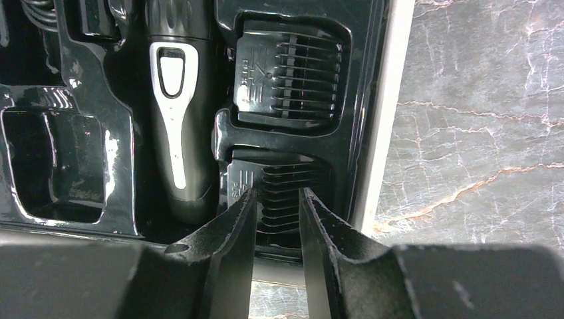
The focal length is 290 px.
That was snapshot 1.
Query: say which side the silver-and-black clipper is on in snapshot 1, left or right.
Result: Left.
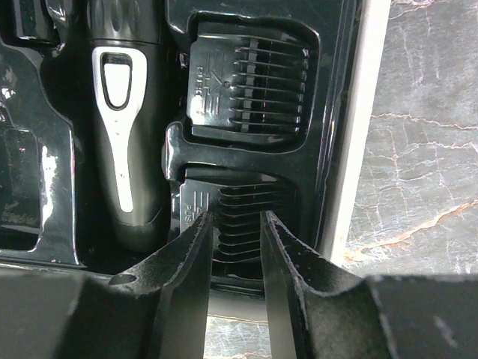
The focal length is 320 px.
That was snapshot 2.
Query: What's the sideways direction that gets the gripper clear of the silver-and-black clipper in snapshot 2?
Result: Right.
